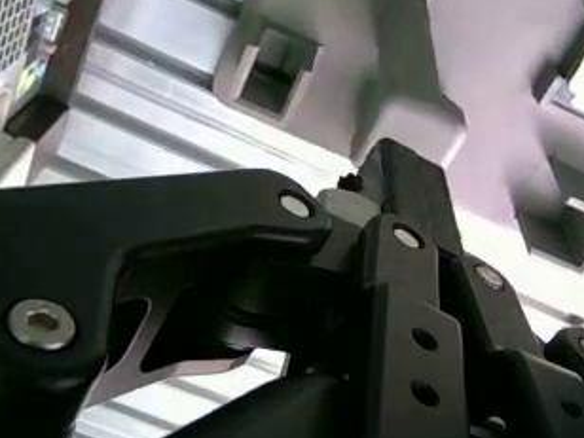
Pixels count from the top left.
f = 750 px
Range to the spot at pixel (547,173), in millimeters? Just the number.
380

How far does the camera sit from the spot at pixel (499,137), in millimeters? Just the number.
373

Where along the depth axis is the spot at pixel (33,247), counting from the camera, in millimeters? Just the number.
87

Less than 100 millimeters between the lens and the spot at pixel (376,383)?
Yes

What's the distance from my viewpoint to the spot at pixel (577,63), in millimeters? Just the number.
335

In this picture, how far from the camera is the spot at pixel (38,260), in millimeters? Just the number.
85

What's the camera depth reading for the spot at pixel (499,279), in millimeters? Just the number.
131

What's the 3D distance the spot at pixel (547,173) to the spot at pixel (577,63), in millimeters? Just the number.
66

